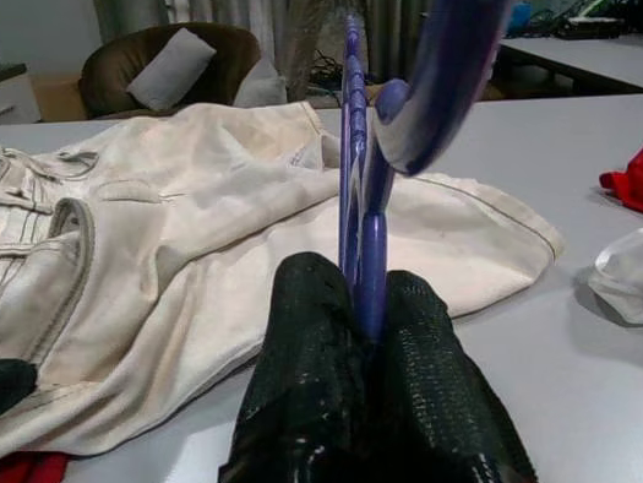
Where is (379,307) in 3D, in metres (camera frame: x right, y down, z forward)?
(0.009, 0.010, 0.078)

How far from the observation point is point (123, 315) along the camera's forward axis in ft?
0.810

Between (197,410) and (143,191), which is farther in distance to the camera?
(143,191)

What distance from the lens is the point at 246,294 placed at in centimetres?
27.1

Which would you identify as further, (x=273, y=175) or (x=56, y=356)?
(x=273, y=175)

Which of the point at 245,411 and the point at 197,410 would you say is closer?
the point at 245,411

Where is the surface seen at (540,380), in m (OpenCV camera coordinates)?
(0.106, 0.067, 0.238)

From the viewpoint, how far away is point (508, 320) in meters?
0.278

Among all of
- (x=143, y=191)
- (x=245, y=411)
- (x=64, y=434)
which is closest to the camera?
(x=245, y=411)

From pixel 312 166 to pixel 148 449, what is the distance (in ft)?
0.985

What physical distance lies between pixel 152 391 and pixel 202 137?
0.346 metres

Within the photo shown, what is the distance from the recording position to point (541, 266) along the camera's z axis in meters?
0.318

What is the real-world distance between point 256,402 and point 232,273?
228 mm

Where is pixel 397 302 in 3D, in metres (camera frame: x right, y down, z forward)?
(0.012, 0.010, 0.080)

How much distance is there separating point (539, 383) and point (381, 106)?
0.708 ft

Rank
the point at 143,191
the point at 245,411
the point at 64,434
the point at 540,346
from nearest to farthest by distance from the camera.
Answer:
the point at 245,411
the point at 64,434
the point at 540,346
the point at 143,191

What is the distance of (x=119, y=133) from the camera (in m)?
0.492

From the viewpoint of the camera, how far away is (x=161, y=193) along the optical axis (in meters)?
0.423

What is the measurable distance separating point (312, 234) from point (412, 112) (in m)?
0.273

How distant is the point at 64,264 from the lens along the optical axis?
0.256m

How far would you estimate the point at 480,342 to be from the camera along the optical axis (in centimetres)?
26.2

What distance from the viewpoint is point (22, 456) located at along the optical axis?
20.3 centimetres
